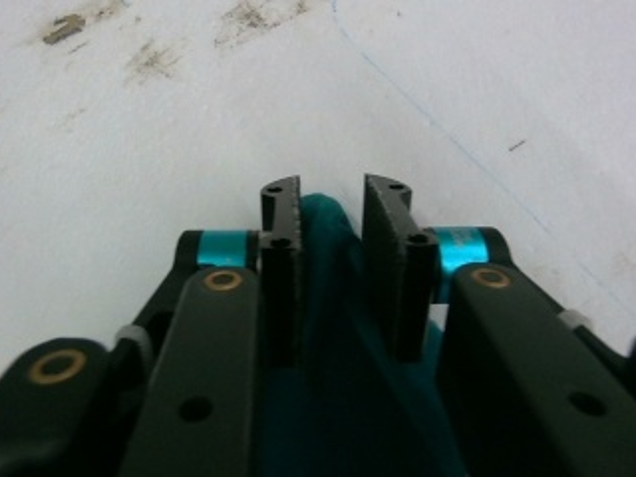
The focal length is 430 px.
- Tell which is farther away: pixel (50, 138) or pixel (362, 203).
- pixel (50, 138)
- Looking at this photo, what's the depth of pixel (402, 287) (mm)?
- about 81 millimetres
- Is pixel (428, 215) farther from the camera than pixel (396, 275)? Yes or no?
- yes
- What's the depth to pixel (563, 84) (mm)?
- about 124 millimetres
